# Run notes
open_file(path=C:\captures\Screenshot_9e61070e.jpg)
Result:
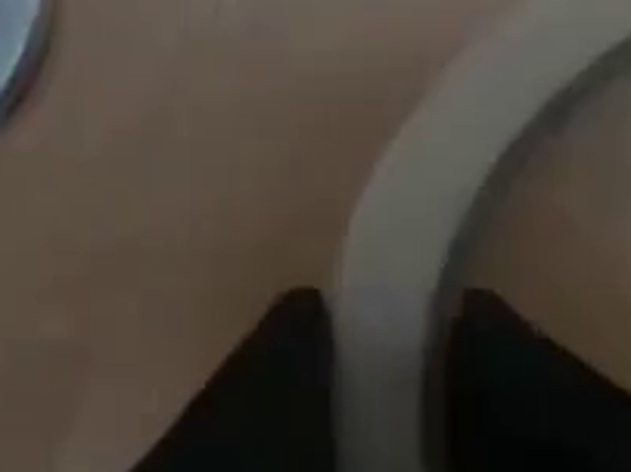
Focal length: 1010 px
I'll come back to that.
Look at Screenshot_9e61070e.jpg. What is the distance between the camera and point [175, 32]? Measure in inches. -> 4.7 in
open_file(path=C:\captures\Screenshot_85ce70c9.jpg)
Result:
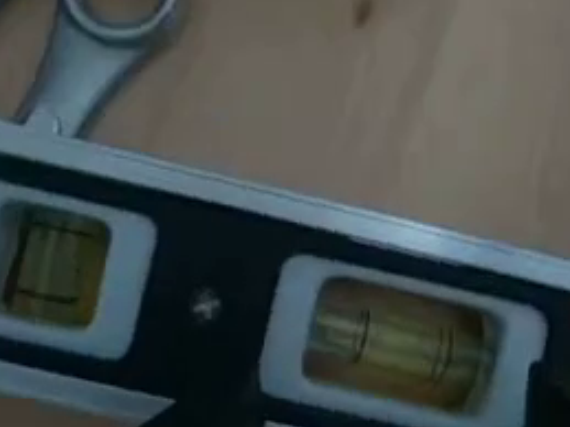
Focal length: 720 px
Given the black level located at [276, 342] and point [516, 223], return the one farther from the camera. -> Point [516, 223]
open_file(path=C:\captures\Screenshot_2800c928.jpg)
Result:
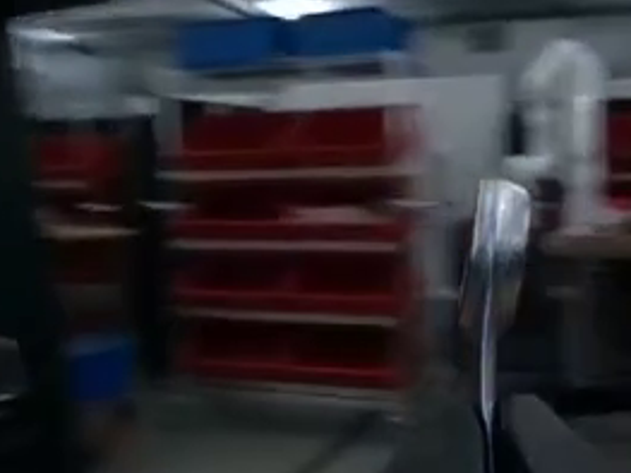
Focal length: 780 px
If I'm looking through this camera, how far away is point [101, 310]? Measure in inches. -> 149.9 in
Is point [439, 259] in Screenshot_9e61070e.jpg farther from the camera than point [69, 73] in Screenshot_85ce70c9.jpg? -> No
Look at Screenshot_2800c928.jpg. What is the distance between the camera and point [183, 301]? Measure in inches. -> 146.3 in
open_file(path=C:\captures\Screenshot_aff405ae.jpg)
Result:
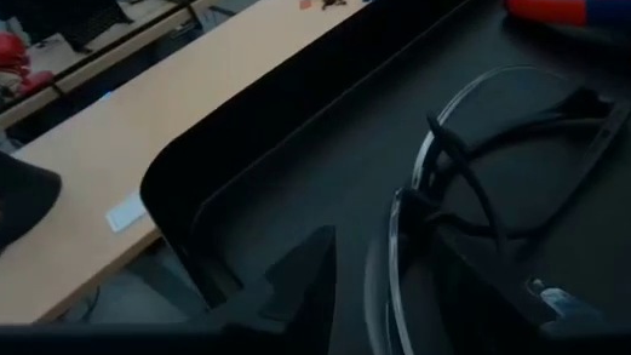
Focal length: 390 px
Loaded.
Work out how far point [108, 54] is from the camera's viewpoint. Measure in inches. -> 48.9 in
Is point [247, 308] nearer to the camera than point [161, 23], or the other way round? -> Point [247, 308]
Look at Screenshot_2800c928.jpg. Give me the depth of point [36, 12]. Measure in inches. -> 15.2 in
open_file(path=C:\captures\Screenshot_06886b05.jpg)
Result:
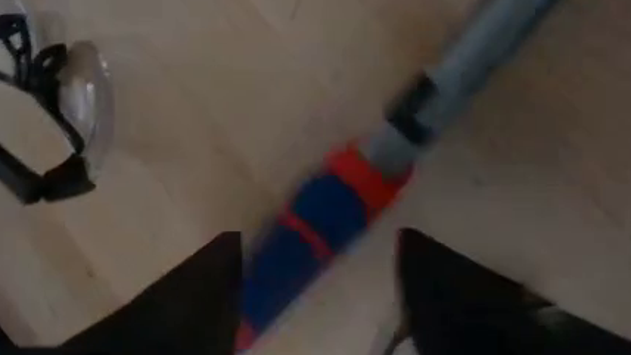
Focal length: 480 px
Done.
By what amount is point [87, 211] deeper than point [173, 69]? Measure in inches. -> 2.5 in
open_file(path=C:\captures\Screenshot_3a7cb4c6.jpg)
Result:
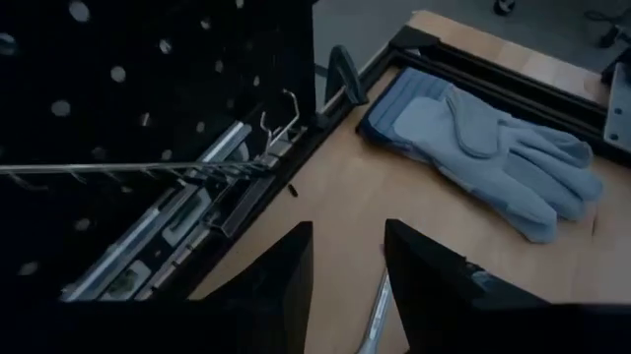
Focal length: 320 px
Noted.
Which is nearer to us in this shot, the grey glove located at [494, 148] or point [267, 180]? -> Point [267, 180]
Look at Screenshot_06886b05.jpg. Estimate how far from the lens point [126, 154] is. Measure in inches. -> 7.9 in
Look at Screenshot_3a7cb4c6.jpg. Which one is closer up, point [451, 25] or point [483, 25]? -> Point [451, 25]
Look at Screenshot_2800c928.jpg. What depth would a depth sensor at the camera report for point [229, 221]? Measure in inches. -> 145.0 in
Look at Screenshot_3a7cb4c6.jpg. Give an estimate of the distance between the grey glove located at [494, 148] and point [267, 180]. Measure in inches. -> 10.1 in
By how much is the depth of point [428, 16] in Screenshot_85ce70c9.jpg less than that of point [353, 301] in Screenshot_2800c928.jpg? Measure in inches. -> 131.0 in
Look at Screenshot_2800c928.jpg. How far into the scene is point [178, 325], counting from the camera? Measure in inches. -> 147.0 in
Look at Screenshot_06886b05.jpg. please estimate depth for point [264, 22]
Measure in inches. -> 5.8 in
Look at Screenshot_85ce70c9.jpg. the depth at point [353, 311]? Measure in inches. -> 4.3 in
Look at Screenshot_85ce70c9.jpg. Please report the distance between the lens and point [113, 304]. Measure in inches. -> 4.1 in
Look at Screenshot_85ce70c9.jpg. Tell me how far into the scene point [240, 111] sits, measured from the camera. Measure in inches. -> 5.0 in
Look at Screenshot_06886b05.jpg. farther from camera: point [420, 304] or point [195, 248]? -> Point [195, 248]
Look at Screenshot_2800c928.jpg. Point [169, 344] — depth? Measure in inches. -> 147.3 in
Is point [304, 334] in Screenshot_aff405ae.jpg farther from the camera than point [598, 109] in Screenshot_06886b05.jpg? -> No
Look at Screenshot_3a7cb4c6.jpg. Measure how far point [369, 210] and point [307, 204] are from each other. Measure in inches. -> 2.6 in
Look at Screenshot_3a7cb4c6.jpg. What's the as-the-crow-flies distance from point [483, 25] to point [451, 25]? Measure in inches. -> 69.5 in
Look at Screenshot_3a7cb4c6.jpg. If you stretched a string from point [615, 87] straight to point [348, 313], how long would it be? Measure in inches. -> 19.3 in
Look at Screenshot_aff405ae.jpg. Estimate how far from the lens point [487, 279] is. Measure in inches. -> 2.8 in
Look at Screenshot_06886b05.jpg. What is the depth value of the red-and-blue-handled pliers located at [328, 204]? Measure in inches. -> 5.8 in
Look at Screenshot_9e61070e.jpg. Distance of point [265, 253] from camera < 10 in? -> Yes
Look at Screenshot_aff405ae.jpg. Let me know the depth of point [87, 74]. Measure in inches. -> 48.7 in
